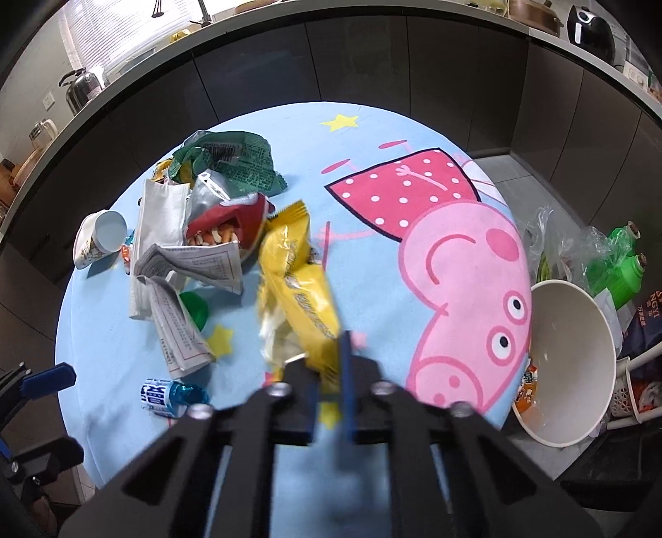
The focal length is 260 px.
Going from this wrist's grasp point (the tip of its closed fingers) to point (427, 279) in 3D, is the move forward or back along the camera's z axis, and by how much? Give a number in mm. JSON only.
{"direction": "forward", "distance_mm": 19}

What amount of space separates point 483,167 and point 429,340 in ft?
4.239

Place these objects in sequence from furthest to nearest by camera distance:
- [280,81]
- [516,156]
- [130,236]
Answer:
[516,156] > [280,81] > [130,236]

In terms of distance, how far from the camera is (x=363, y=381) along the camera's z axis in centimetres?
8.5

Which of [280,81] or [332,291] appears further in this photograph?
[280,81]

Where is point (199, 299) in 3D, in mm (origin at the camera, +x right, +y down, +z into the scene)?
(-95, 17, 166)

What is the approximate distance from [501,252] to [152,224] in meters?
0.258

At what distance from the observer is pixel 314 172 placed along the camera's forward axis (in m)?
0.227

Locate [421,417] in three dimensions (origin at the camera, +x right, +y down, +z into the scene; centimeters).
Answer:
(2.7, 4.2, 6.4)

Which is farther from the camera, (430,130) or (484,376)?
(430,130)

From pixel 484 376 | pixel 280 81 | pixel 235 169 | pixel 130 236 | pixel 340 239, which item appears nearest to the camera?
pixel 484 376

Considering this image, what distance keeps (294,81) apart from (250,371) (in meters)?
0.822

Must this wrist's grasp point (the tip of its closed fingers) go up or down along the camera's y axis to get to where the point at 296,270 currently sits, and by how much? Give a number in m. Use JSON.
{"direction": "up", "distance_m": 0.040}

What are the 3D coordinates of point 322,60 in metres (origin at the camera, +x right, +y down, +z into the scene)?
(-0.031, -0.666, 0.578)

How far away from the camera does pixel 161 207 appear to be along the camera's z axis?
0.558 ft

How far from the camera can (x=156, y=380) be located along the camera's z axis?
130 mm

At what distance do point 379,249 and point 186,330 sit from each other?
0.132 m

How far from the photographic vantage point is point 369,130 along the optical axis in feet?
0.846

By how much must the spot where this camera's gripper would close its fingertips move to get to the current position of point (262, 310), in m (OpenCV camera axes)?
(-0.042, -0.016, 0.014)

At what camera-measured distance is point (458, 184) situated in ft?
0.619

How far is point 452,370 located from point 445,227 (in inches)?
3.92

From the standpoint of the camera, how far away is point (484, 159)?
1.068 meters

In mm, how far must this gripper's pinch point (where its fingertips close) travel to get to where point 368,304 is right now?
34

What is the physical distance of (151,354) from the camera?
153 millimetres

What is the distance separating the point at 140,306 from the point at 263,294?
92mm

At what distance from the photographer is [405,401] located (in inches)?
2.84

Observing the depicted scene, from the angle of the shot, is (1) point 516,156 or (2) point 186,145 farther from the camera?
(1) point 516,156
